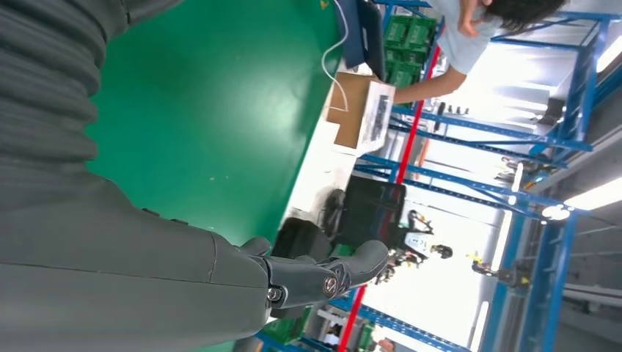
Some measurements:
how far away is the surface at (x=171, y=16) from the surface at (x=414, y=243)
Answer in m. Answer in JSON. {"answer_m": 3.879}
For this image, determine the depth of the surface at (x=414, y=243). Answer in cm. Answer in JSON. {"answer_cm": 385.3}
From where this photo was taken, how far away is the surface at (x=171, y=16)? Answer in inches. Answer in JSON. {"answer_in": 15.3}
